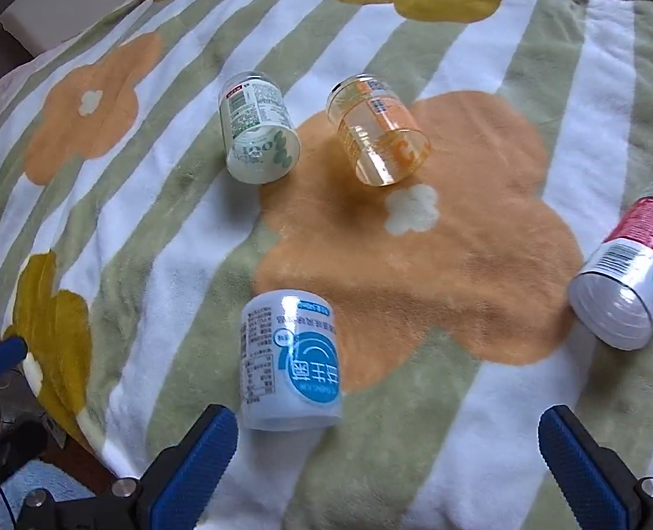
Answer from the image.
Input: What's the spatial distance between the surface at 210,213 and the surface at 284,316? I need it in centimeters.
Output: 16.4 centimetres.
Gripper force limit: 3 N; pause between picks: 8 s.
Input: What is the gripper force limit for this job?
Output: 3 N
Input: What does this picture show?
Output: A gripper with blue pads is over a striped, flowered blanket with four small bottle-like containers lying on it.
Input: Tell me which of the surface at 319,377 and the surface at 202,370 is more distant from the lens.
Output: The surface at 202,370.
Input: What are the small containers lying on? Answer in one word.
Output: Blanket
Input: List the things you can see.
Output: Four small containers, a flowered blanket, blue-padded gripper fingers
Input: I'd like the distance from the camera to the blanket at 504,465. I need it in centimeters.
Output: 17.1 centimetres.
